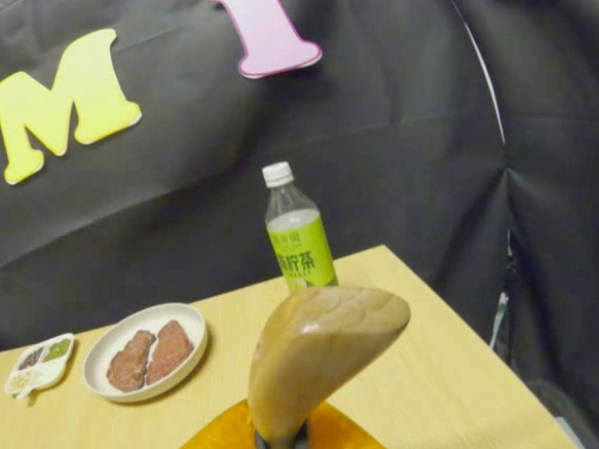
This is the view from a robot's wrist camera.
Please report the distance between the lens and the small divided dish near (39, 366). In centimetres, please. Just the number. 38.3
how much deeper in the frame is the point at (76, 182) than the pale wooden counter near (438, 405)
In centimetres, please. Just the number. 34.8
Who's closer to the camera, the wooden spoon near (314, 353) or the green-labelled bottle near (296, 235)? wooden spoon
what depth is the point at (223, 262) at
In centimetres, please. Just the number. 66.6
